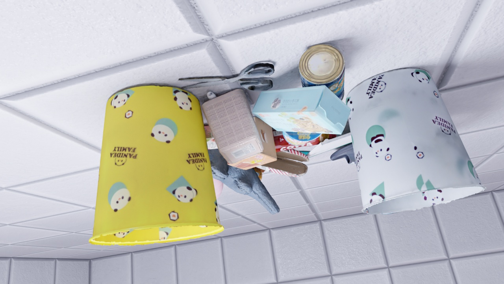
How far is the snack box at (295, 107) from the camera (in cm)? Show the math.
Edges: (253, 106), (350, 111)
Real size ≈ 17.1 cm
Apparent size = sqrt((350 - 253)^2 + (111 - 106)^2) = 97 px
Focal length ≈ 360 px
Distance = focal length * real size / apparent size = 360 * 17.1 / 97 = 63.5 cm
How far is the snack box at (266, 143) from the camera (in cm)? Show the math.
Edges: (261, 119), (235, 167)
Real size ≈ 12.9 cm
Apparent size = sqrt((261 - 235)^2 + (167 - 119)^2) = 55 px
Distance = focal length * real size / apparent size = 360 * 12.9 / 55 = 84.4 cm
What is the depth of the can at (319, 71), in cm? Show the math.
Edges: (310, 46), (342, 99)
Real size ≈ 10.8 cm
Apparent size = sqrt((342 - 310)^2 + (99 - 46)^2) = 62 px
Distance = focal length * real size / apparent size = 360 * 10.8 / 62 = 62.7 cm
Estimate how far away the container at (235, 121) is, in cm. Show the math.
Edges: (221, 94), (246, 157)
Real size ≈ 13.4 cm
Apparent size = sqrt((246 - 221)^2 + (157 - 94)^2) = 68 px
Distance = focal length * real size / apparent size = 360 * 13.4 / 68 = 70.9 cm
